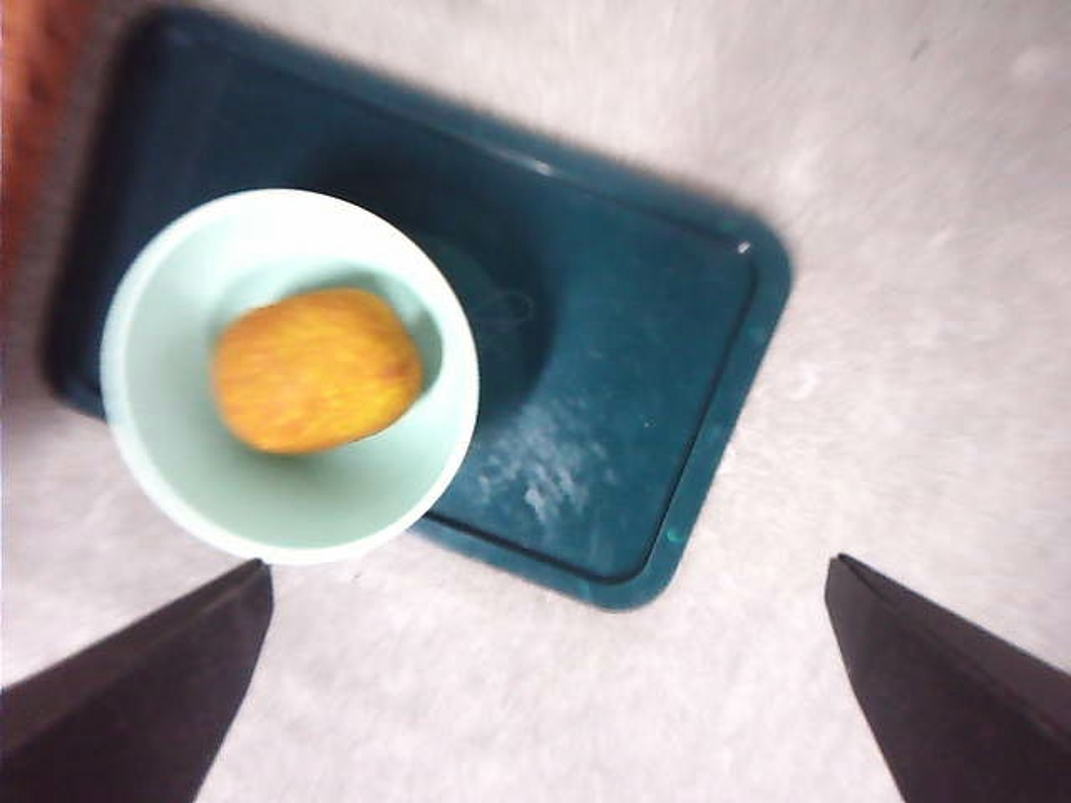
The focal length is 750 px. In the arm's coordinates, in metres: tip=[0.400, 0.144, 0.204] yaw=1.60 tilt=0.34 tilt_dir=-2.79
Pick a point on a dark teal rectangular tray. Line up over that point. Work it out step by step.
Dark teal rectangular tray: pixel (623, 300)
Spot straight below the gripper: (597, 454)
Gap right in the picture ≈ 0.010 m
Gap up in the picture ≈ 0.060 m
Picture right, in the arm's axes = (cos(yaw), sin(yaw)) = (cos(1.60), sin(1.60)) = (-0.029, 1.000)
Picture up, in the arm's axes = (-sin(yaw), cos(yaw)) = (-1.000, -0.029)
Move = gap right * picture right + gap up * picture up = 0.010 * (-0.029, 1.000) + 0.060 * (-1.000, -0.029) = (-0.060, 0.008) m
Target = tip + move = (0.400, 0.144) + (-0.060, 0.008) = (0.340, 0.152) m
Length of the move = sqrt((-0.060)^2 + 0.008^2) = 0.061 m
Lined up before moving (within 0.02 m)? 0.061 >= 0.02, so no
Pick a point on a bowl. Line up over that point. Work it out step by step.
Bowl: pixel (243, 251)
Spot straight below the gripper: (597, 454)
Gap right in the picture ≈ -0.122 m
Gap up in the picture ≈ 0.073 m
Picture right, in the arm's axes = (cos(yaw), sin(yaw)) = (cos(1.60), sin(1.60)) = (-0.029, 1.000)
Picture up, in the arm's axes = (-sin(yaw), cos(yaw)) = (-1.000, -0.029)
Move = gap right * picture right + gap up * picture up = -0.122 * (-0.029, 1.000) + 0.073 * (-1.000, -0.029) = (-0.069, -0.124) m
Target = tip + move = (0.400, 0.144) + (-0.069, -0.124) = (0.331, 0.020) m
Length of the move = sqrt((-0.069)^2 + (-0.124)^2) = 0.142 m
Lined up before moving (within 0.02 m)? 0.142 >= 0.02, so no
